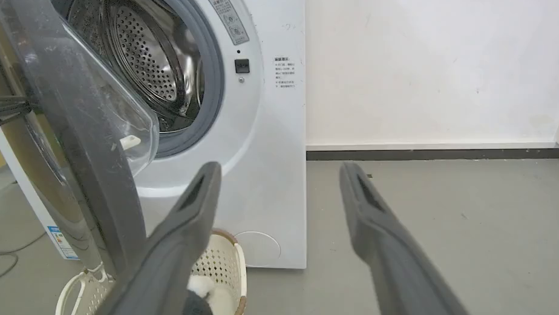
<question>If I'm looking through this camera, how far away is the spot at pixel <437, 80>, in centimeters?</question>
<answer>92.2 centimeters</answer>
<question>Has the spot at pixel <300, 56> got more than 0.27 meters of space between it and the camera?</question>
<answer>yes</answer>
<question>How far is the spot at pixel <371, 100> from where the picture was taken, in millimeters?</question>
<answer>967 millimeters</answer>
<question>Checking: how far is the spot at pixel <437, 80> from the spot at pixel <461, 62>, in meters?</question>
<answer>0.080 meters</answer>
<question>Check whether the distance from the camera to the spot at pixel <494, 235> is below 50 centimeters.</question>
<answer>no</answer>
